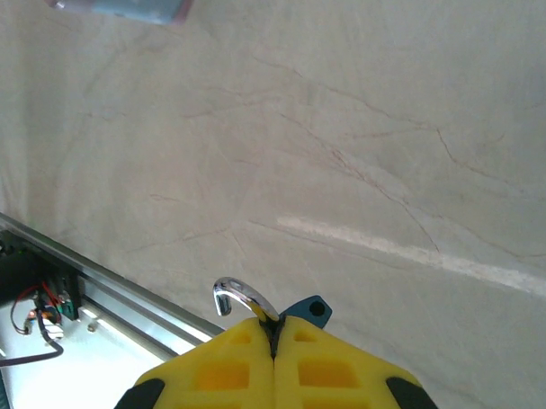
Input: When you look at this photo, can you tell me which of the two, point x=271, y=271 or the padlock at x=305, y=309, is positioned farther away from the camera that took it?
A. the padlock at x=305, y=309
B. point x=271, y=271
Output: B.
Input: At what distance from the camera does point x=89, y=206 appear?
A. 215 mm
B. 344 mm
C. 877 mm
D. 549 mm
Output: B.
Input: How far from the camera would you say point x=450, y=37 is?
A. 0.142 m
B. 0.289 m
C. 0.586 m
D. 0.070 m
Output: A.
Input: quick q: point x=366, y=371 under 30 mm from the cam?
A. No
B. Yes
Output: A.
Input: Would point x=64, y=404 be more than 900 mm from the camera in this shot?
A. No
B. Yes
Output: A.
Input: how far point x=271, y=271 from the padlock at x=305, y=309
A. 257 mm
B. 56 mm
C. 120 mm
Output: C.
